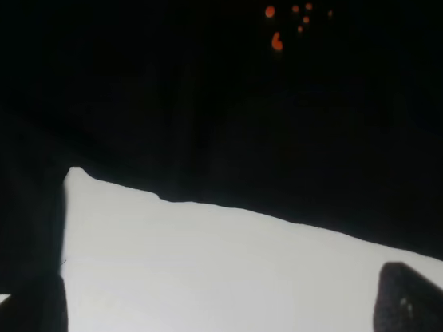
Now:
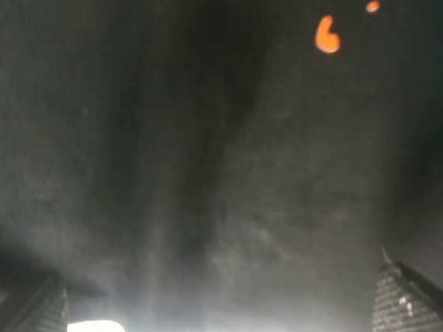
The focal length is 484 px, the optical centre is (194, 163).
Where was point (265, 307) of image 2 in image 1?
[239, 190]
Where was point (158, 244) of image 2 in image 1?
[181, 146]
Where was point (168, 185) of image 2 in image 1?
[190, 111]
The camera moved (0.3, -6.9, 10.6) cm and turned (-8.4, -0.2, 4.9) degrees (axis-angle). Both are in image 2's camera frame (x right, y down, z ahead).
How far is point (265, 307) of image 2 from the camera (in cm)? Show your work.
Same point in image 1: (239, 190)
Lens distortion: small
With the camera's turn undone = (239, 190) rotated by (8.4, 0.2, -4.9) degrees = (240, 115)
Shift in y = 115 − 307 = -192 px
Pixels from centre = 115 − 163 = -48 px
Depth = (focal length × move down − pixels from centre × move ahead) / shift = (484 × (-6.9) − (-48) × 10.6) / (-192) = (-3339.6 − (-508.8)) / (-192) = -2830.8 / (-192) = 14.7 cm
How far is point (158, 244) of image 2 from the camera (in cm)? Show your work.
Same point in image 1: (181, 146)
Lens distortion: small
With the camera's turn undone = (181, 146) rotated by (8.4, 0.2, -4.9) degrees = (178, 75)
Shift in y = 75 − 244 = -169 px
Pixels from centre = 75 − 163 = -88 px
Depth = (focal length × move down − pixels from centre × move ahead) / shift = (484 × (-6.9) − (-88) × 10.6) / (-169) = (-3339.6 − (-932.8)) / (-169) = -2406.8 / (-169) = 14.2 cm
